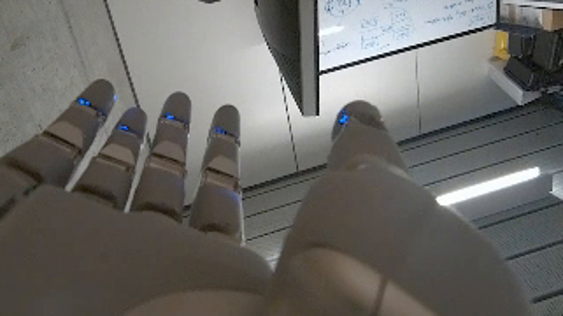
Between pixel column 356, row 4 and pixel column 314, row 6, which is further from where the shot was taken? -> Pixel column 356, row 4
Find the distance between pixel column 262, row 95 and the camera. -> 2.31 metres
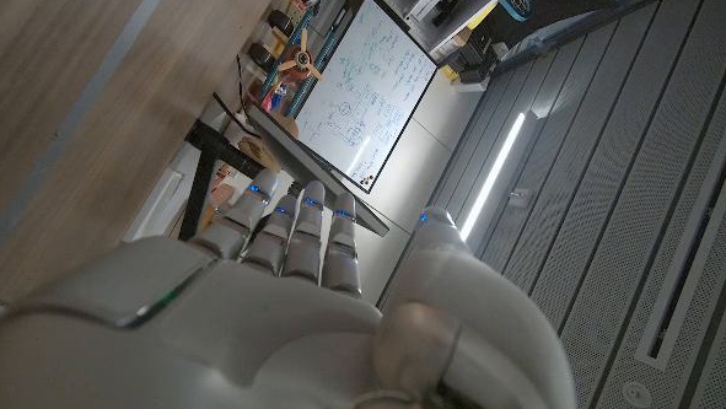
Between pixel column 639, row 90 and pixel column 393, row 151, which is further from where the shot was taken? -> Pixel column 393, row 151
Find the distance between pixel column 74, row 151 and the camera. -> 0.23 metres
